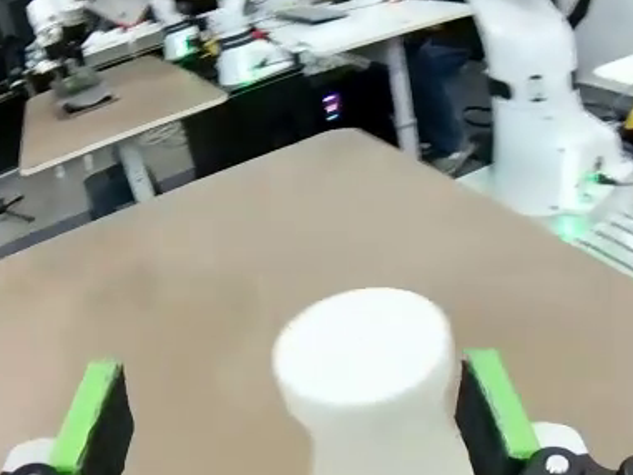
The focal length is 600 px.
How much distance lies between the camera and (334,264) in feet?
1.731

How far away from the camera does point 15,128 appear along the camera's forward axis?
390.0 cm

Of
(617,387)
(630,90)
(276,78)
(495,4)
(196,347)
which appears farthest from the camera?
(276,78)

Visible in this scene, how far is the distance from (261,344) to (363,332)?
288 millimetres

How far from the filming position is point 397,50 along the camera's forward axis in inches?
73.64

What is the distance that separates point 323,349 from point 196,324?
13.40 inches

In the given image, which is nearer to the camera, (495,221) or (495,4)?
(495,221)

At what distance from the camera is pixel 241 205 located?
68.4 cm

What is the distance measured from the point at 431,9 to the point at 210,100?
0.940 meters

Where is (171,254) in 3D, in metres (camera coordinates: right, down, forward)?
(-0.150, 0.019, 0.615)

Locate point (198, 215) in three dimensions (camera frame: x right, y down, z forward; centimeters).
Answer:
(-13.6, -2.5, 68.7)

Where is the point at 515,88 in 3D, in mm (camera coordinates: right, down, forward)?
(243, -178, 688)

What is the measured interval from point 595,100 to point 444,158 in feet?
5.126

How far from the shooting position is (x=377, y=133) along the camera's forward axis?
2.576 m

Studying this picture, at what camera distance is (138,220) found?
71.6 centimetres

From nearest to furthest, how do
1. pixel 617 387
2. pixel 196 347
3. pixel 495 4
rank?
1. pixel 617 387
2. pixel 196 347
3. pixel 495 4

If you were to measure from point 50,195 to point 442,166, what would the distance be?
2471 millimetres

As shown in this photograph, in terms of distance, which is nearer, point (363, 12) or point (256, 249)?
point (256, 249)

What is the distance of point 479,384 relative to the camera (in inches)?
4.98

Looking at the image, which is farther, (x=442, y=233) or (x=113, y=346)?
(x=442, y=233)

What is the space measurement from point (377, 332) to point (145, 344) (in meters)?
0.354

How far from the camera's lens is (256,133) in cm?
191.3

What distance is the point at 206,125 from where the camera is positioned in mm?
1964
